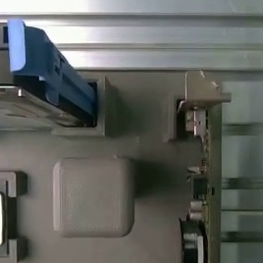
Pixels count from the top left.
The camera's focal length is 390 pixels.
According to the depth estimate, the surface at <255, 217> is 28 centimeters from the camera.
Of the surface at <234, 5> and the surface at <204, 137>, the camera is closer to the surface at <204, 137>.
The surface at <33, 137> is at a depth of 29 centimeters.
